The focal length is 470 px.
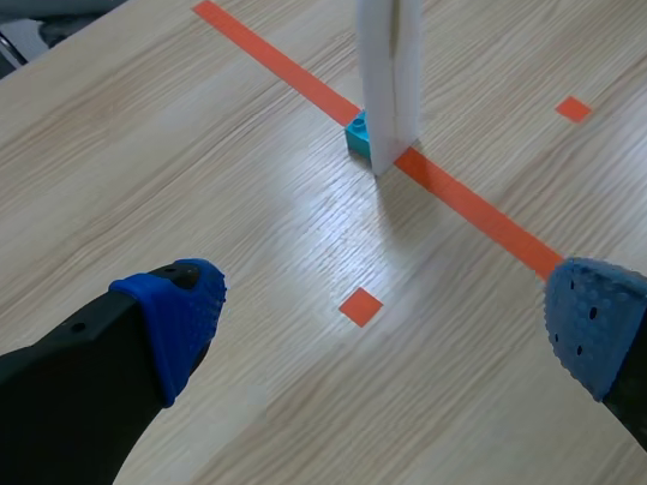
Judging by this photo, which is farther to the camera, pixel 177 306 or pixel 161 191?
pixel 161 191

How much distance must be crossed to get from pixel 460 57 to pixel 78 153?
0.314 m

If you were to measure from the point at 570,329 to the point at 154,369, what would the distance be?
0.091 m

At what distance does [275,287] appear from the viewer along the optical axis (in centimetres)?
30.6

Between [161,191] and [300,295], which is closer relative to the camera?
[300,295]

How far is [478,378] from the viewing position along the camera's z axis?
0.852 feet

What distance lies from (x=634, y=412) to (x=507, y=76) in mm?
328

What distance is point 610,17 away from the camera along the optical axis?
0.372 metres

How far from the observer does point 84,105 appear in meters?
0.413

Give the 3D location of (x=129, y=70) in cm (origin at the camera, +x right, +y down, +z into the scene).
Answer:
(-17.0, -15.1, 42.5)

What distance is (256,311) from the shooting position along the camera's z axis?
0.985ft

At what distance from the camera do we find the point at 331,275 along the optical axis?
0.996ft

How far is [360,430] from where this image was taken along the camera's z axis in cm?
25.7

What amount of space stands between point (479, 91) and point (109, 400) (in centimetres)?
34.5

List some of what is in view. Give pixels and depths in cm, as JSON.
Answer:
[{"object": "small teal brick", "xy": [355, 137], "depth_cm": 33.2}, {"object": "divider", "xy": [390, 60], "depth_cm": 26.7}]

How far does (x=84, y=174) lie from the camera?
37.6cm

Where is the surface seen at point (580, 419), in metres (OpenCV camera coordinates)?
(0.138, 0.095, 0.242)

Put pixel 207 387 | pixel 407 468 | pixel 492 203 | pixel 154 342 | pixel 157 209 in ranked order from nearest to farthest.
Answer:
pixel 154 342 → pixel 407 468 → pixel 207 387 → pixel 492 203 → pixel 157 209
